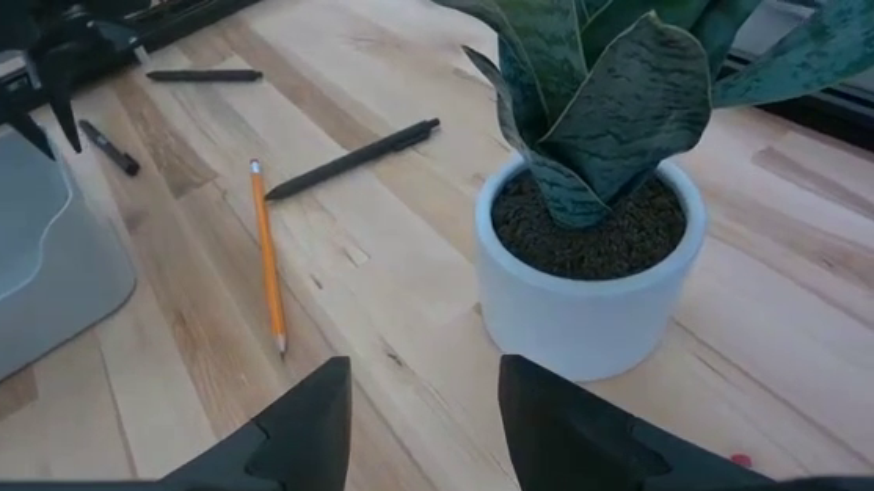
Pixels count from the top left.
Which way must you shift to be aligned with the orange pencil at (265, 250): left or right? left
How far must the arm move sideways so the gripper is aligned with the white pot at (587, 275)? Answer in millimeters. That's 74 mm right.
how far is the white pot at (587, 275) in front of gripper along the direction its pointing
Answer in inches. Roughly 3.9 in.
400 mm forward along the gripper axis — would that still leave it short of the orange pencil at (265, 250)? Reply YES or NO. NO.
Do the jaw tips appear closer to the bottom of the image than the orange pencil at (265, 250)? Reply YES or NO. YES.
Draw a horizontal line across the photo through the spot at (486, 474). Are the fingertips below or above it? In the photo, the fingertips are above the spot at (486, 474).
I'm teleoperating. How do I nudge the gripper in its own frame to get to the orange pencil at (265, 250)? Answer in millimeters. Move 89 mm left, 45 mm down and 239 mm forward.
